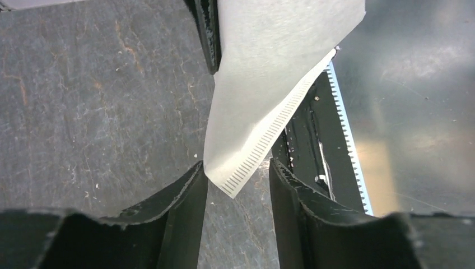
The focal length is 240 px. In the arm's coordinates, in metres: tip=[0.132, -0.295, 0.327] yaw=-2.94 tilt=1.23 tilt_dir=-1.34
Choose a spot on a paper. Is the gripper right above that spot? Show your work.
Paper: at (262, 65)
Where the gripper would land: (238, 165)
Gap right in the picture ≈ 0.017 m
Gap up in the picture ≈ 0.027 m
Picture right, in the arm's axes = (cos(yaw), sin(yaw)) = (cos(-2.94), sin(-2.94)) = (-0.980, -0.200)
Picture up, in the arm's axes = (-sin(yaw), cos(yaw)) = (0.200, -0.980)
Move = gap right × picture right + gap up × picture up = 0.017 × (-0.980, -0.200) + 0.027 × (0.200, -0.980) = (-0.011, -0.030) m
Goal = tip + move = (0.132, -0.295) + (-0.011, -0.030) = (0.121, -0.325) m
Length of the move = √((-0.011)² + (-0.030)²) = 0.032 m
Lined up (within 0.02 m)? 0.032 ≥ 0.02, so no
